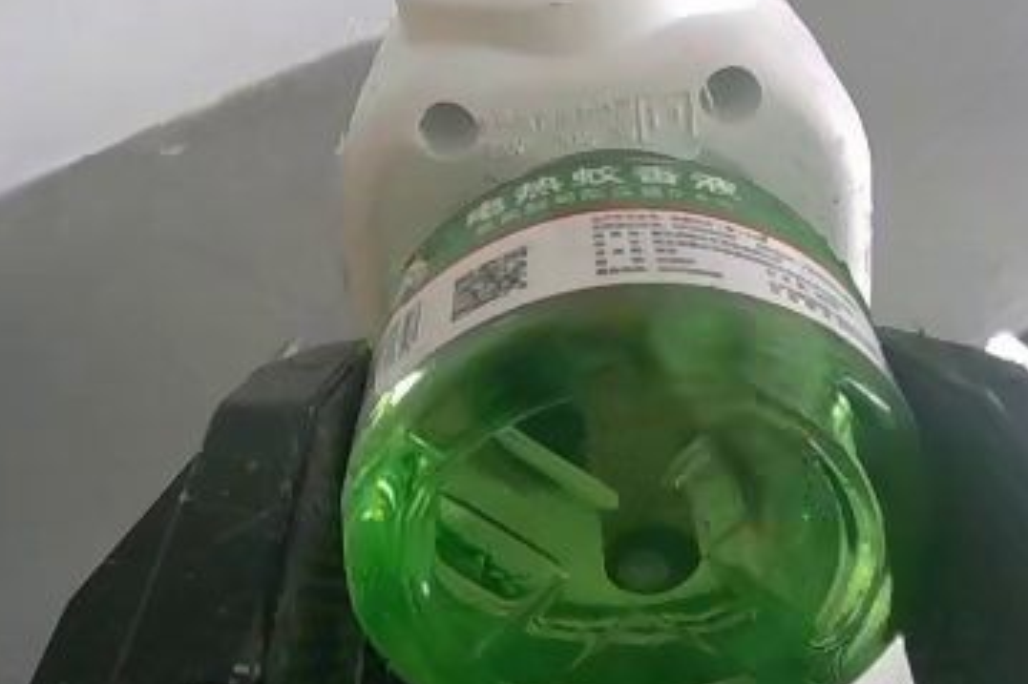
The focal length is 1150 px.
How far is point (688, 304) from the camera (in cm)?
7.3
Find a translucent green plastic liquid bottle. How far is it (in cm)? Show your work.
Location: (631, 507)
Endpoints: (368, 398), (918, 522)
Span in pixels = sqrt((918 - 368)**2 + (522 - 398)**2) = 564 px
True span ~ 3.9 cm
Depth = focal length * true span / span in pixels = 1150 * 3.9 / 564 = 8.0 cm
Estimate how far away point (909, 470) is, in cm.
7.6
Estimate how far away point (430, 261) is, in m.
0.088
